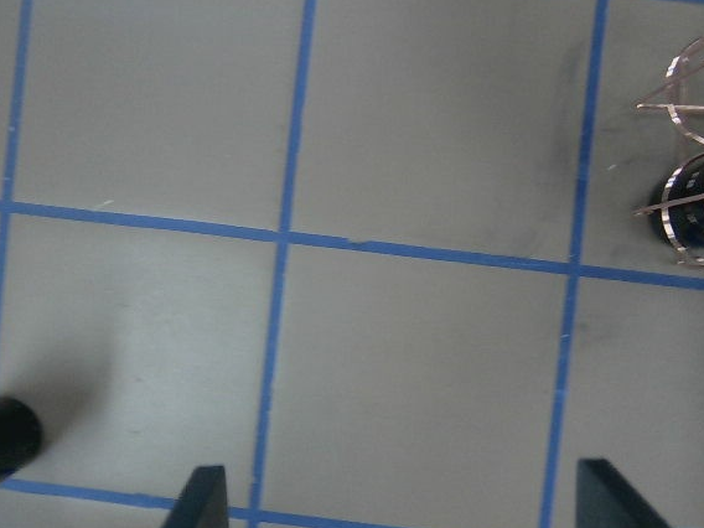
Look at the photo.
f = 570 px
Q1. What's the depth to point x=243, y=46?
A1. 48.7 centimetres

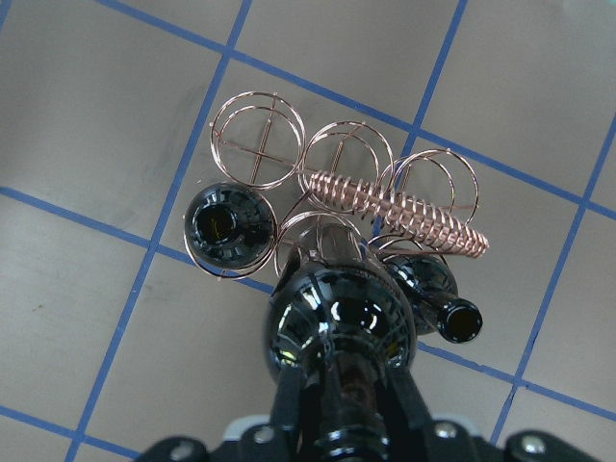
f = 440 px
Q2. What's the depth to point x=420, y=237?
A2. 22.1 centimetres

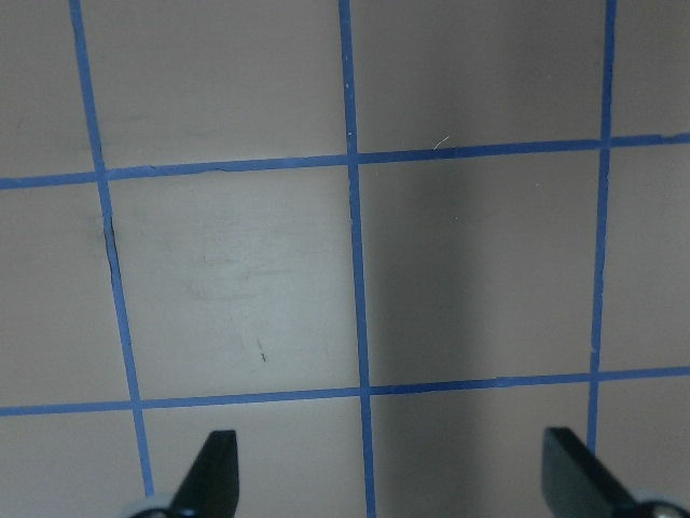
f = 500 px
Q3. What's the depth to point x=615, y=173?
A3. 48.3 centimetres

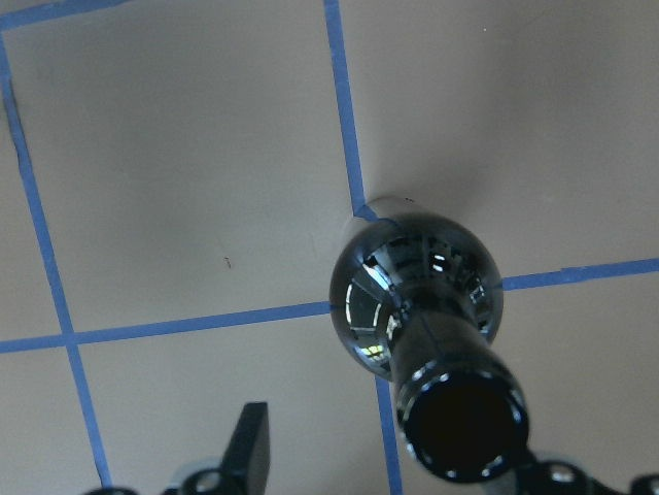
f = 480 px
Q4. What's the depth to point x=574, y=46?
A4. 31.6 centimetres

